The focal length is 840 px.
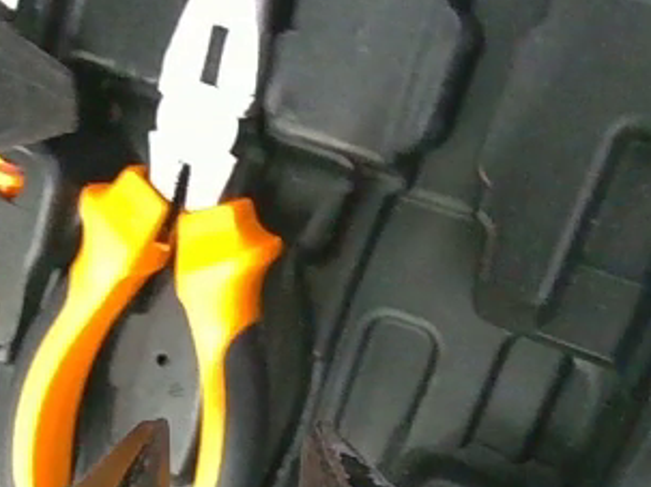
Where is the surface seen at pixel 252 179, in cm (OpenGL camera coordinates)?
(-1.4, 1.2, -16.6)

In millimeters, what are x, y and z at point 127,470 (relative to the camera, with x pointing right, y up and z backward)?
(-27, -31, -110)

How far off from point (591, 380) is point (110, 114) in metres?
0.110

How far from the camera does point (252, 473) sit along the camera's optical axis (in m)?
0.170

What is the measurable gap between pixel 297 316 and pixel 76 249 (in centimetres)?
5.2

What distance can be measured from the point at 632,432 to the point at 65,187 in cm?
11.8

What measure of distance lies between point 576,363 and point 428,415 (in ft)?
0.101

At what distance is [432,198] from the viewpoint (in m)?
0.171

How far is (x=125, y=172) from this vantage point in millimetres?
165

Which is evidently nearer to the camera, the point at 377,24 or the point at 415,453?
the point at 377,24

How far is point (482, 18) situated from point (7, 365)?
12.5 cm

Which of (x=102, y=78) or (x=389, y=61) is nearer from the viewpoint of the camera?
(x=389, y=61)

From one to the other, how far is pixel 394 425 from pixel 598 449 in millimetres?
41

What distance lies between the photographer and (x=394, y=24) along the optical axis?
152mm

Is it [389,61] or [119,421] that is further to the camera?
[119,421]

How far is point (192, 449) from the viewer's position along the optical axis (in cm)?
17.9

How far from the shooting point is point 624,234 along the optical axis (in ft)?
0.481

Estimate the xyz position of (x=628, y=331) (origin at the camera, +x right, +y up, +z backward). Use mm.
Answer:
(51, -15, -147)

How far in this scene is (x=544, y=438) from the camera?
16.8cm

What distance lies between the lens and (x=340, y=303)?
0.176 metres

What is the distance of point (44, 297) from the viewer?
18.3 centimetres
